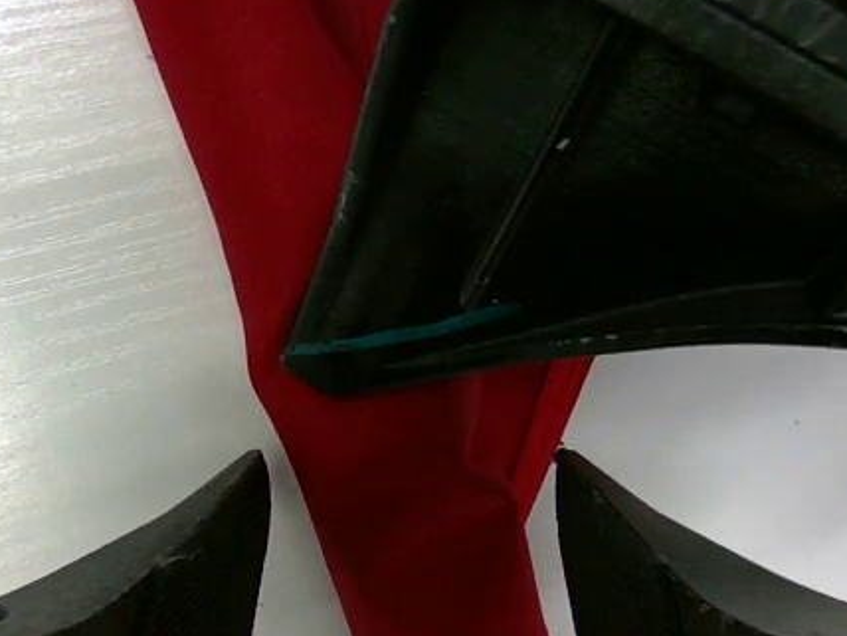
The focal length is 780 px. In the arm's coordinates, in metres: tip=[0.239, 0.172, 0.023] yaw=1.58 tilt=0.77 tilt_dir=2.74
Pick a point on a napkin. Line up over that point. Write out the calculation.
Napkin: pixel (422, 573)
Going straight down, the gripper lands at: (407, 464)
Gap right in the picture ≈ 0.001 m
Gap up in the picture ≈ -0.020 m
Picture right, in the arm's axes = (cos(yaw), sin(yaw)) = (cos(1.58), sin(1.58)) = (-0.009, 1.000)
Picture up, in the arm's axes = (-sin(yaw), cos(yaw)) = (-1.000, -0.009)
Move = gap right · picture right + gap up · picture up = 0.001 · (-0.009, 1.000) + (-0.020) · (-1.000, -0.009) = (0.020, 0.001) m
Target = tip + move = (0.239, 0.172) + (0.020, 0.001) = (0.259, 0.173) m
Distance to move = √(0.020² + 0.001²) = 0.02002 m
Already lined up (within 0.02 m)? 0.02002 ≥ 0.02, so no
